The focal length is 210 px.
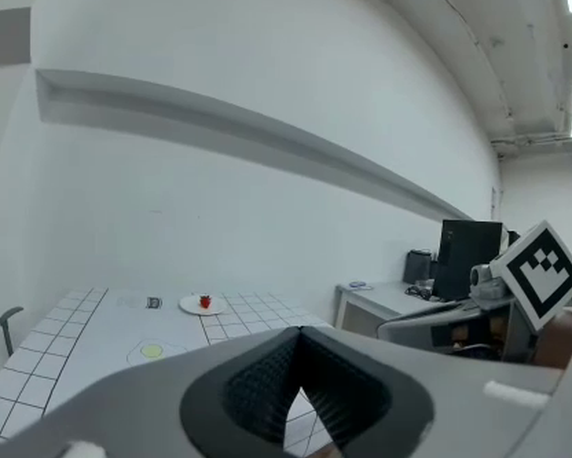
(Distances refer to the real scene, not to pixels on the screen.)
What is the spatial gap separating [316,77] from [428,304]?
4.174 ft

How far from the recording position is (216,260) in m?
0.852

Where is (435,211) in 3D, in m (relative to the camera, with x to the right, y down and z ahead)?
(1.413, -0.174, 1.686)

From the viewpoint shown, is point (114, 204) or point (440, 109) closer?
point (114, 204)

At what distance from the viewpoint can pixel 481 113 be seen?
202.1 centimetres

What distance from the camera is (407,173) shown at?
1196 mm

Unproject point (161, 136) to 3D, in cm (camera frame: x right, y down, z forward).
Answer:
(-48.7, -35.6, 71.2)

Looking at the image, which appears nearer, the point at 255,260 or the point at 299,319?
the point at 299,319

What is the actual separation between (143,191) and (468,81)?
330.3 centimetres

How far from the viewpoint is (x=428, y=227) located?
1641mm

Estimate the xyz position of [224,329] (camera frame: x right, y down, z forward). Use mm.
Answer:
(-164, 265, 510)

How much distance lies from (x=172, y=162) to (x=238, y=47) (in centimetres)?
52.5

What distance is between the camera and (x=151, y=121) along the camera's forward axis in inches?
27.06

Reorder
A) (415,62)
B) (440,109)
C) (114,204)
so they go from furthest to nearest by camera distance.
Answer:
(440,109)
(415,62)
(114,204)

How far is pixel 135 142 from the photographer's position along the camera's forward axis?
0.671m

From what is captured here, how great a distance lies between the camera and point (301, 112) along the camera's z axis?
80.9 cm

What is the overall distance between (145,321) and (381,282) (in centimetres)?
139.0

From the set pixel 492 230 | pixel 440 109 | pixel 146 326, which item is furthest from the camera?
pixel 440 109

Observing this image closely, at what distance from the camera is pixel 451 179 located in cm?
156.9

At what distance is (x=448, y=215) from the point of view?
6.112 feet

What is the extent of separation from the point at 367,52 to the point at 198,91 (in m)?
1.057

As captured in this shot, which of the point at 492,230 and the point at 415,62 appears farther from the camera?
the point at 415,62

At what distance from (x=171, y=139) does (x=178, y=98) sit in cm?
16.0
